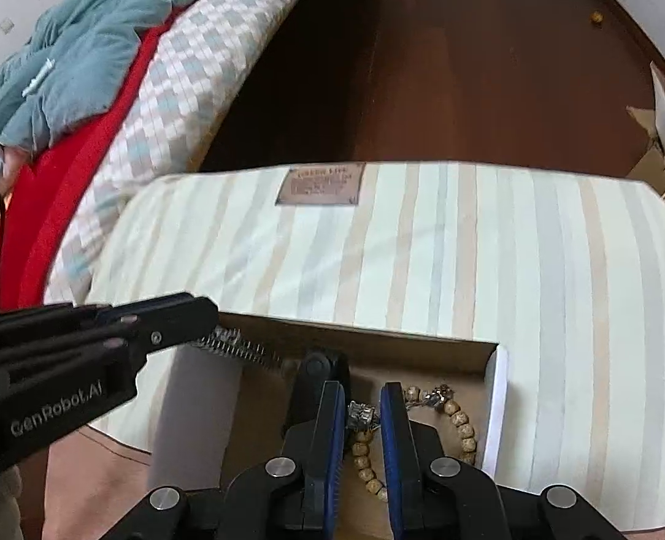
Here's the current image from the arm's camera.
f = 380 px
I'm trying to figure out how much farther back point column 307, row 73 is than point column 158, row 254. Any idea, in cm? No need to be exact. About 86 cm
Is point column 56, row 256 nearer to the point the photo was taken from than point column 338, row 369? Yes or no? No
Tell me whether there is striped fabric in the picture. Yes, there is striped fabric in the picture.
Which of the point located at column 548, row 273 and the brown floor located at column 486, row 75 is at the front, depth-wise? The point located at column 548, row 273
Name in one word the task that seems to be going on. Packing
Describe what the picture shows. Black grippers reach over an open box holding a beaded bracelet and a dark object, set on a pale striped cloth near a bed and a dark brown floor.
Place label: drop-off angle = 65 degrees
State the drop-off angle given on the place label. 65 degrees
